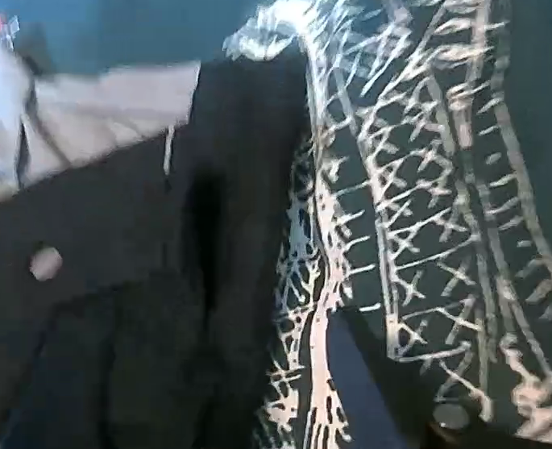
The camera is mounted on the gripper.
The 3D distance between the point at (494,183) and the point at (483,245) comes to 0.016 m.
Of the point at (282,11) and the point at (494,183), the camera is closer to the point at (494,183).
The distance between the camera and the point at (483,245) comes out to 0.114 m.
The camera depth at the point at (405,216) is 0.132 m.
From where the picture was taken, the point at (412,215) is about 0.131 m away.
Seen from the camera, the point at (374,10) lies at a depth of 0.154 m.
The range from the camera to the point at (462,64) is 0.129 m.
